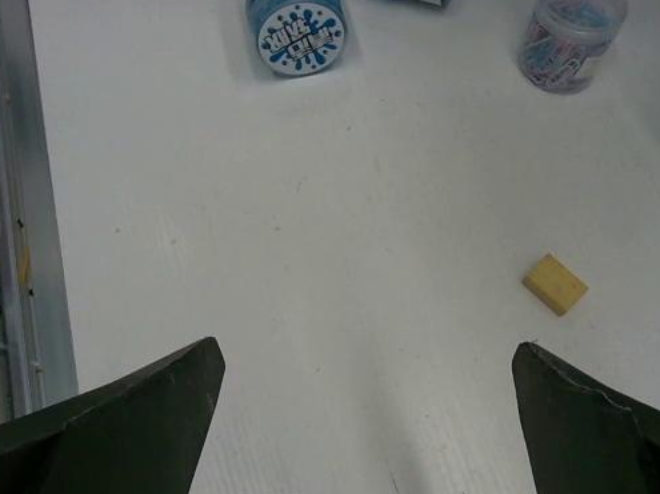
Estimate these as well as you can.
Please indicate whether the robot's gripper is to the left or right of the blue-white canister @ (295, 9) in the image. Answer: Right.
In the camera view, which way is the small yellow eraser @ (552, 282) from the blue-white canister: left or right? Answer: Right.
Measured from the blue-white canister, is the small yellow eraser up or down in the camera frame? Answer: Down.
